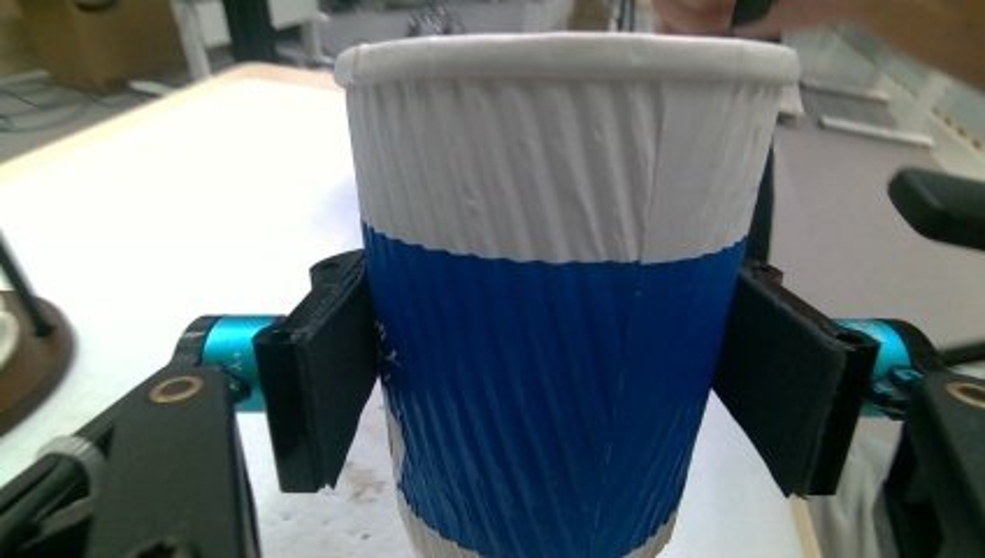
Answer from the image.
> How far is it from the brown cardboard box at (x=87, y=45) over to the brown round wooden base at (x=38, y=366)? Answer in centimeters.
239.9
